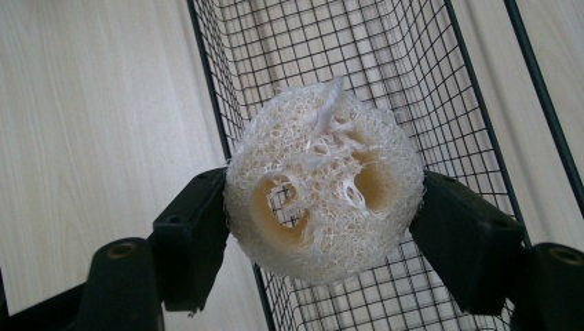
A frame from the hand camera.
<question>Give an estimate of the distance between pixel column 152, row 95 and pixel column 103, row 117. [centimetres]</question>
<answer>Roughly 4.8 cm.</answer>
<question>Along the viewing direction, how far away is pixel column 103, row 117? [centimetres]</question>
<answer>Somewhere near 26.5 cm.</answer>
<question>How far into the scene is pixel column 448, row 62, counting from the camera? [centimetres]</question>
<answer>That's 24.3 cm.</answer>
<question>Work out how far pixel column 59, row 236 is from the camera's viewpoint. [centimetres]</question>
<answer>Looks like 26.1 cm.</answer>
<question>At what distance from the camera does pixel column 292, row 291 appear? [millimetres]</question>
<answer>Depth: 243 mm.</answer>
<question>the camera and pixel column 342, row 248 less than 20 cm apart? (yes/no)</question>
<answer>Yes</answer>
